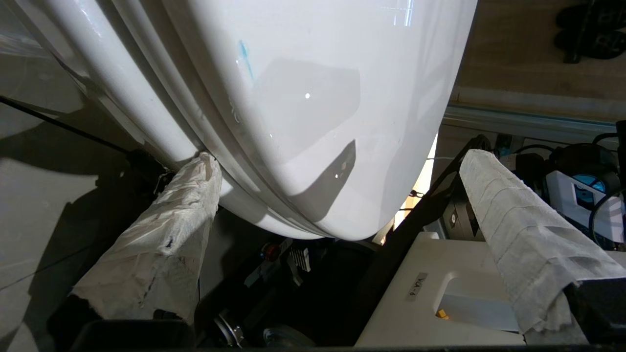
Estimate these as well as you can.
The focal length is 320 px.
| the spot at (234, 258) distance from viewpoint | 41.0 cm |
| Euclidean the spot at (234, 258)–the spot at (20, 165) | 30.4 cm |
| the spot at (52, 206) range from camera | 44.9 cm |
